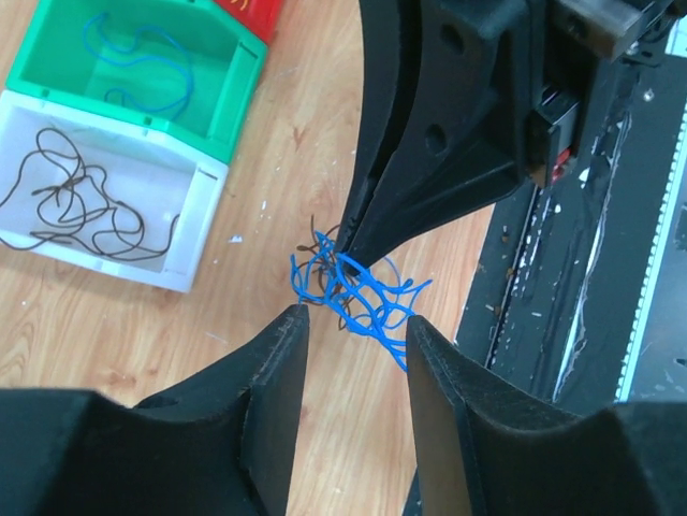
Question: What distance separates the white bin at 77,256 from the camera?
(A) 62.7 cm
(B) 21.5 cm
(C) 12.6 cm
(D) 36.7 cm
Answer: (D)

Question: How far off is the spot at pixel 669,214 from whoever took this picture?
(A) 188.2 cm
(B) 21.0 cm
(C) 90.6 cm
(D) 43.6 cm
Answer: (D)

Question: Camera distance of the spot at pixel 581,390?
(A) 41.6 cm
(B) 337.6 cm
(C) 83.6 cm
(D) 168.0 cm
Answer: (A)

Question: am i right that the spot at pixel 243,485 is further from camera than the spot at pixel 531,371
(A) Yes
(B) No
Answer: (B)

